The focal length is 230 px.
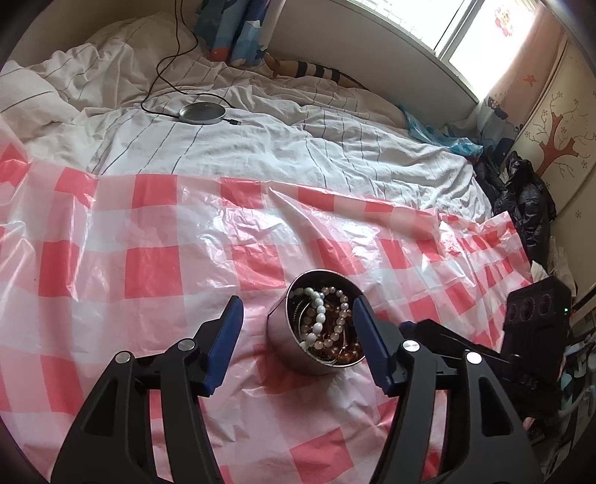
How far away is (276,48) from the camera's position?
647mm

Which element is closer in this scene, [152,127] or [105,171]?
[105,171]

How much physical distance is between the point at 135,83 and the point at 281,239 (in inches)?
21.39

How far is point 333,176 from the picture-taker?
0.403m

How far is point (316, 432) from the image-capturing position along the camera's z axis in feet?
0.521

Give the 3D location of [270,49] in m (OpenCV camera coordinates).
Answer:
(-0.099, -0.741, 0.648)

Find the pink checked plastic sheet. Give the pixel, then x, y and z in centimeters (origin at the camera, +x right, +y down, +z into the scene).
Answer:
(149, 261), at (-14.1, 1.8, 18.9)

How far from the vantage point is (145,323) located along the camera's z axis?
0.155m

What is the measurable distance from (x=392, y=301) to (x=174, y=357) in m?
0.261

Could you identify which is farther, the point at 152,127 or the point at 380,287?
the point at 152,127

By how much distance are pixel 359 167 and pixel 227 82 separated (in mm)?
437

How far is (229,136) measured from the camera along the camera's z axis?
0.377 metres

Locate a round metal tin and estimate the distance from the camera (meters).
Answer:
(294, 357), 0.181 meters

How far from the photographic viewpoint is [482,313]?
1.013ft

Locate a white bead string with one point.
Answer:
(319, 320)

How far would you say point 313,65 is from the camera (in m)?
0.705

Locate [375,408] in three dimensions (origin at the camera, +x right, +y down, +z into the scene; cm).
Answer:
(8.4, 17.6, 18.7)

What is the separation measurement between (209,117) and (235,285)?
1.195ft

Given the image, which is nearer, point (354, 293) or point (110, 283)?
point (110, 283)

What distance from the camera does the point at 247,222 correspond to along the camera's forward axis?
0.273 meters
